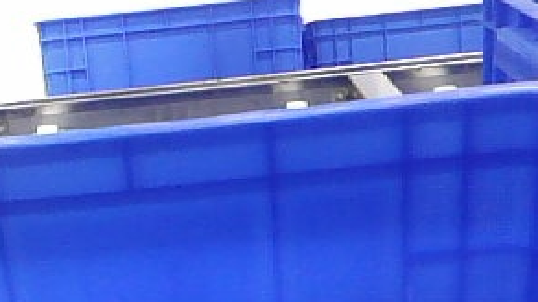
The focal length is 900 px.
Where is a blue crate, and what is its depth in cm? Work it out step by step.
Location: (209, 41)
Edge pixels: (42, 59), (301, 31)
Apparent size = √((301 - 42)² + (59 - 31)²) = 261 px
Actual size ≈ 42.9 cm
Distance from the camera = focal length × actual size / apparent size = 900 × 42.9 / 261 = 147.9 cm
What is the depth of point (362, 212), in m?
0.453
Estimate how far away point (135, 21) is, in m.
1.497
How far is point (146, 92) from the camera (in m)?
1.143
